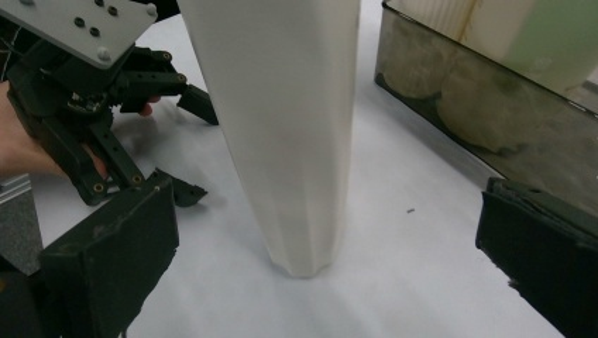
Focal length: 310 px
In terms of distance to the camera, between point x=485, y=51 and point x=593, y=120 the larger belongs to point x=485, y=51.
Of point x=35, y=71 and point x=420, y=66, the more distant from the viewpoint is point x=420, y=66.
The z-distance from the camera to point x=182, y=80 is 252 mm.
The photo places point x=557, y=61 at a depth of 168 mm.
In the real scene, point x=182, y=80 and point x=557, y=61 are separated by 253 mm, point to point.
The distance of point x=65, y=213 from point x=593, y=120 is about 350 mm.
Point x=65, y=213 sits 239 mm from the camera.
